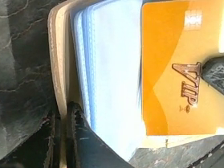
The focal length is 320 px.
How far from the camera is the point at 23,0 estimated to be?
0.389 feet

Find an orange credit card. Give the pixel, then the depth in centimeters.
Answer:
(184, 67), 17.8 centimeters

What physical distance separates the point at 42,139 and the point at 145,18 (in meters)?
0.090

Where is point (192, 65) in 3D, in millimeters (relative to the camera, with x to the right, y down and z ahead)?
(43, -10, 179)

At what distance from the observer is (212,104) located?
0.188m

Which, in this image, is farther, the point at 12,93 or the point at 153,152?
the point at 153,152

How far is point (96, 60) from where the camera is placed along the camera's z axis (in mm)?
131

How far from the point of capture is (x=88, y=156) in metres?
0.087

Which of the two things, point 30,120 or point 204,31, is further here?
point 204,31

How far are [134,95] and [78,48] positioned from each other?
0.060 m

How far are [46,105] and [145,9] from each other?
0.068m

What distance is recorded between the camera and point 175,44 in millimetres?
172

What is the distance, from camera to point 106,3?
0.132m

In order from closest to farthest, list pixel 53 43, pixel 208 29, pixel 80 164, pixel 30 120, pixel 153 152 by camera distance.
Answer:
pixel 80 164, pixel 53 43, pixel 30 120, pixel 208 29, pixel 153 152

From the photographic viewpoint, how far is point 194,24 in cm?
17.0

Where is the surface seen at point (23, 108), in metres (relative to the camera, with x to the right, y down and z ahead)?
(-0.039, 0.011, 0.137)

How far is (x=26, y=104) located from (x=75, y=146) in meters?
0.052

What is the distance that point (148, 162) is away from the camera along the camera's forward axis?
239 mm
